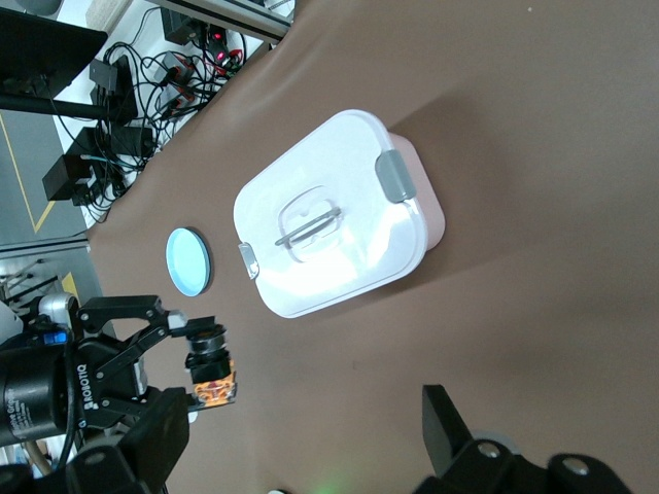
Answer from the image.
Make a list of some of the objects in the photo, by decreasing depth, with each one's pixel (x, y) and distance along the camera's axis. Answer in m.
1. black power adapter: [70, 175]; 1.258 m
2. light blue round lid: [187, 258]; 1.061 m
3. black monitor: [39, 57]; 0.937 m
4. black power adapter: [179, 29]; 0.875 m
5. white plastic storage box: [352, 208]; 0.541 m

